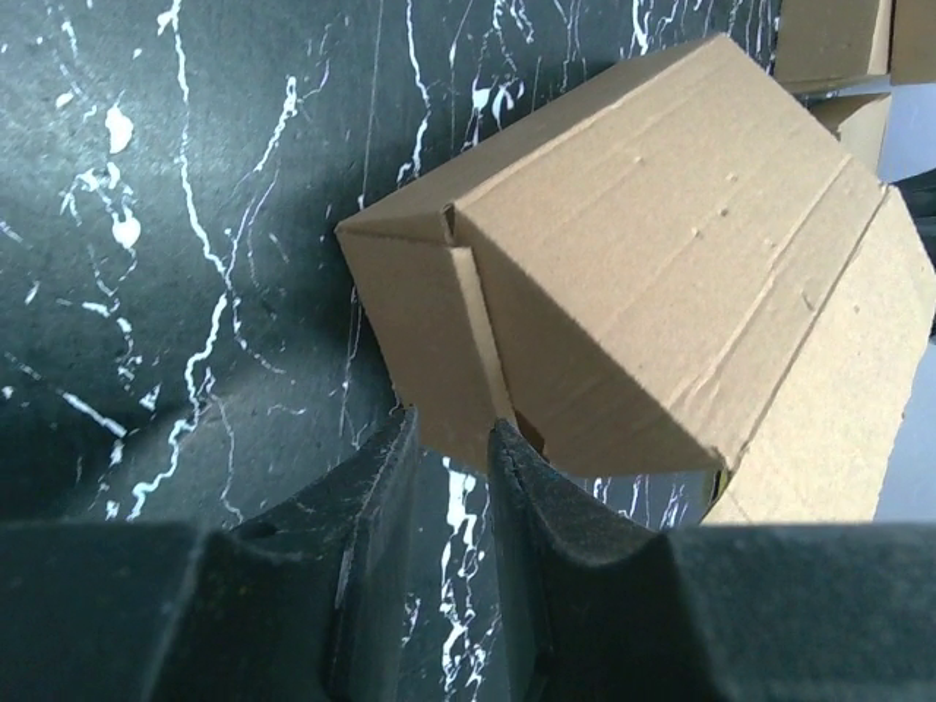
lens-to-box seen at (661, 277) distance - 157 mm
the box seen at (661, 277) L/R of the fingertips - Right
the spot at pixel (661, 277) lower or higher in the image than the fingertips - Higher
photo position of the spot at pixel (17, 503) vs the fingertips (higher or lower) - Lower
